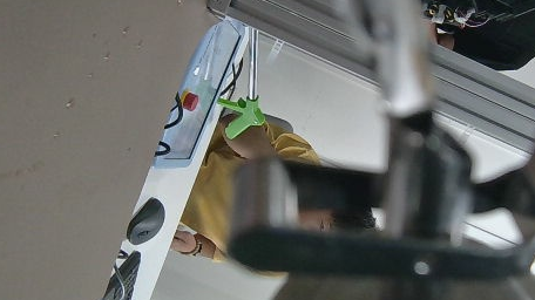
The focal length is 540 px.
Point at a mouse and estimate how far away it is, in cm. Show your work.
Pixel: (146, 224)
Opposite edges: (129, 242), (162, 204)
Apparent size = sqrt((162 - 129)**2 + (242 - 204)**2) = 50 px
True size ~ 9.6 cm
Distance = focal length * true size / apparent size = 540 * 9.6 / 50 = 103.7 cm
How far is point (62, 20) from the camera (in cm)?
33.8
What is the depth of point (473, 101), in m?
0.561
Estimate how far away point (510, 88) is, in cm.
55.8
